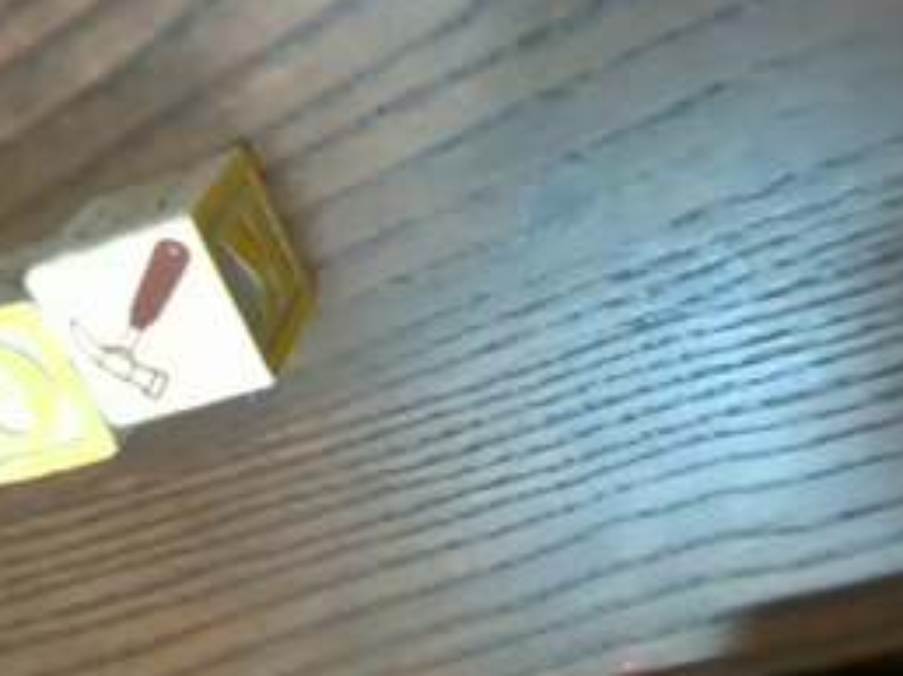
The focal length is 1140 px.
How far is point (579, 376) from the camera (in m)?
0.20
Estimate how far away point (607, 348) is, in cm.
19.1
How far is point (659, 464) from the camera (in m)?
0.20
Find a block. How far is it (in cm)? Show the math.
Location: (173, 285)
Edges: (72, 350), (291, 240)
Size in pixels = √((291 - 72)² + (350 - 240)²) = 245 px
Actual size ≈ 3.9 cm
Depth = focal length × actual size / size in pixels = 1140 × 3.9 / 245 = 18.1 cm
